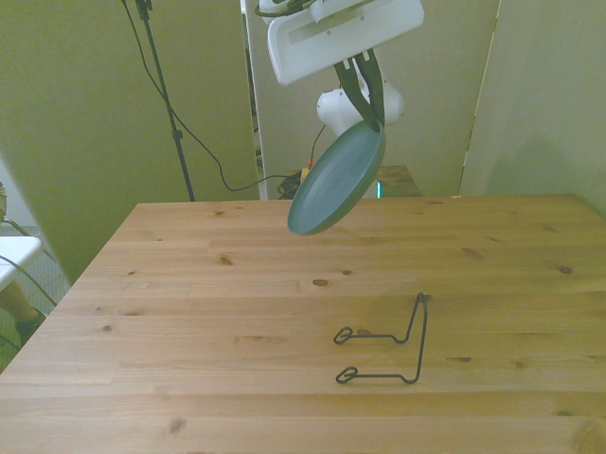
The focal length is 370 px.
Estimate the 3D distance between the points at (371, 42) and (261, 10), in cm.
14.0
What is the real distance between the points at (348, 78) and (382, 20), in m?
0.078
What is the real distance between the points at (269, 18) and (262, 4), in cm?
2.1
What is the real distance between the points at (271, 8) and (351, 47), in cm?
10.7
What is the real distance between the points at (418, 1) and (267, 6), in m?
0.188
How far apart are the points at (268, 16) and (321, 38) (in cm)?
6.8
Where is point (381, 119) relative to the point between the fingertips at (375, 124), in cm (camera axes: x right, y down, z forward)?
0.5, -0.3, -1.2
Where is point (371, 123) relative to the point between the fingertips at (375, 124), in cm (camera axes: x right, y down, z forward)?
-0.7, 0.2, -1.2
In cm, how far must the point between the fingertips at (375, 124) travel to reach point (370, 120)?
1.6
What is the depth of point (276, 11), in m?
0.433
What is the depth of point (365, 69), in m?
0.474
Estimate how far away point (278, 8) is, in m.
0.431
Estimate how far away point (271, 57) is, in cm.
45.2
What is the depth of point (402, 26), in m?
0.460
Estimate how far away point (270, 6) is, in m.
0.427
